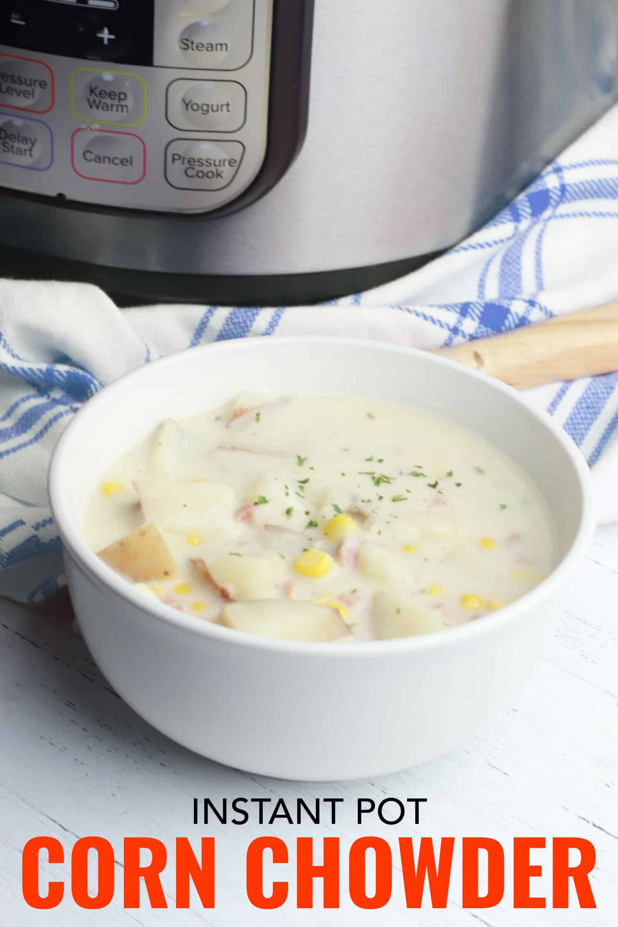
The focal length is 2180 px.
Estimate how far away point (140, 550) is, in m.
0.571
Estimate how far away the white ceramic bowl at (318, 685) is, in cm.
54.5
